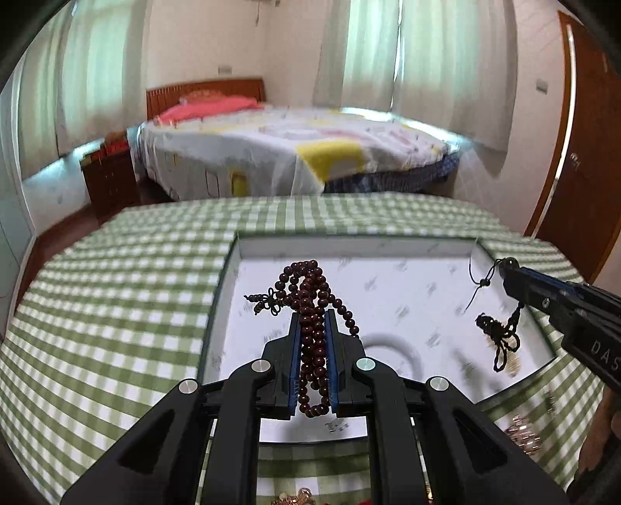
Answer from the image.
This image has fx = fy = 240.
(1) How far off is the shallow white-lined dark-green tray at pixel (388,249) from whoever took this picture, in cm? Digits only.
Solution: 28.9
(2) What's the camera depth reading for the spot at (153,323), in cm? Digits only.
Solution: 19.6
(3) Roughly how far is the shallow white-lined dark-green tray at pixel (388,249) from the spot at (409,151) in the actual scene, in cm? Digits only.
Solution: 79.3
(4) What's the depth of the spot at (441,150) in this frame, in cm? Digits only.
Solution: 114.2
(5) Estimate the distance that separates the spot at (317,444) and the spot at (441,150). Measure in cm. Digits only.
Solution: 147.4
